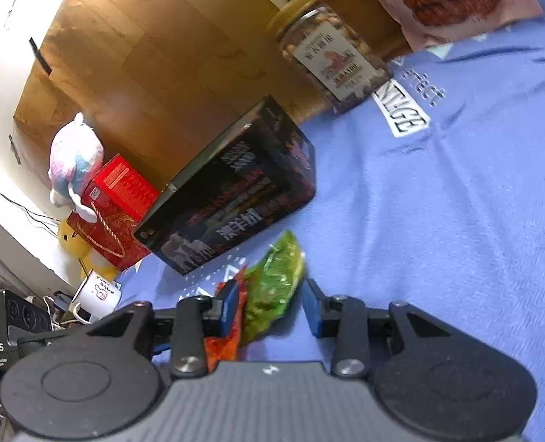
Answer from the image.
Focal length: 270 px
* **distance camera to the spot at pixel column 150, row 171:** 0.529 m.
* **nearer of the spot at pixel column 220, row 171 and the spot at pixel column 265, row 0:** The spot at pixel column 220, row 171.
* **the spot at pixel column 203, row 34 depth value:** 0.340 m.
